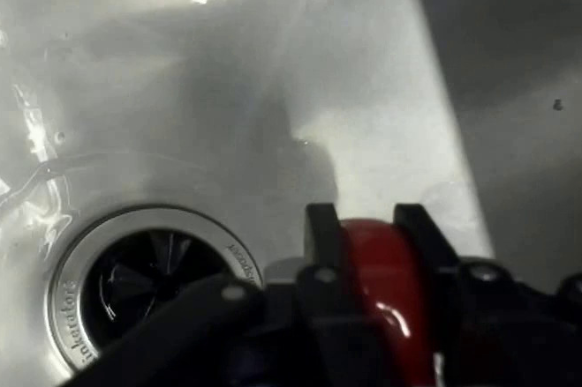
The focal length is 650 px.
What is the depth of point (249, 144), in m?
0.340
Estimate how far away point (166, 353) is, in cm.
10.2
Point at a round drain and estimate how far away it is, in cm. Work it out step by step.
Pixel: (156, 247)
Edges: (48, 314), (227, 231)
Size in the image = sqrt((227 - 48)^2 + (314 - 231)^2) = 197 px
True size: about 10.9 cm
Distance from the camera = focal length * true size / size in the image = 650 * 10.9 / 197 = 36.0 cm
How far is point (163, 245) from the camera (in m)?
0.355
